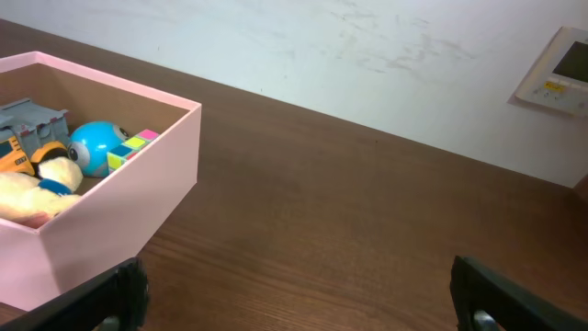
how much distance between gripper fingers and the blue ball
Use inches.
Around 11.2 inches.
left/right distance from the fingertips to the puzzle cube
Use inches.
6.3 inches left.
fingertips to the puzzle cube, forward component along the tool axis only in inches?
Around 7.5 inches.
